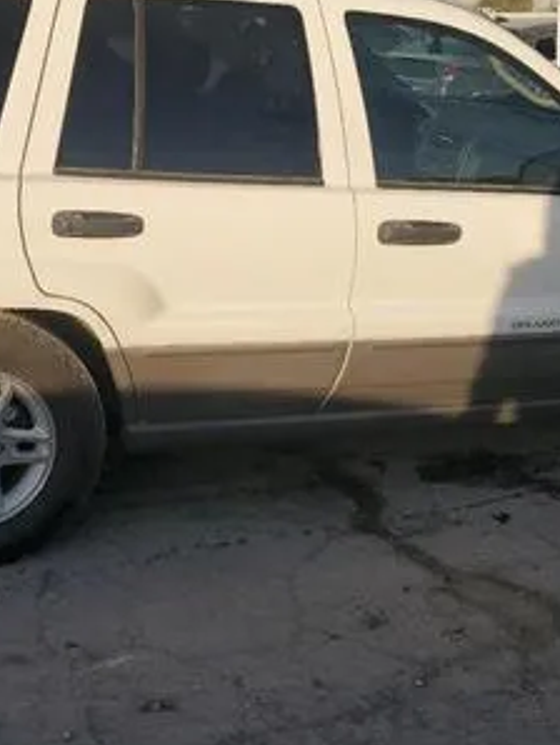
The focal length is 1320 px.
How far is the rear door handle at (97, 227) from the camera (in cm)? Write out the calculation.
Endpoints: (50, 224), (144, 224)
True size ≈ 27.7 cm
Size in the image = 144 - 50 = 94 px
Distance = focal length · true size / size in the image = 1320 · 27.7 / 94 = 389.0 cm
